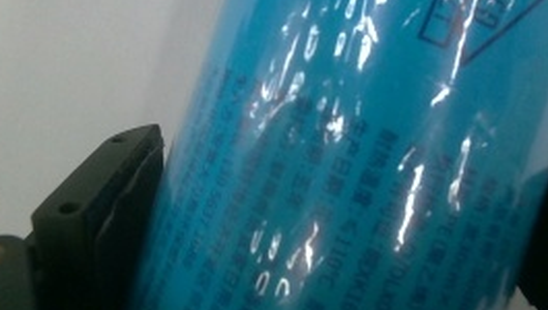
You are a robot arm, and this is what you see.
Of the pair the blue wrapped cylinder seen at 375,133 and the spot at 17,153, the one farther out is the spot at 17,153.
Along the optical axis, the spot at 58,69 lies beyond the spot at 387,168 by 6.6 centimetres.
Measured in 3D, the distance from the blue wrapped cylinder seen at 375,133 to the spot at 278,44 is 1.5 centimetres.
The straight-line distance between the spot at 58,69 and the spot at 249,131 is 8.5 centimetres.
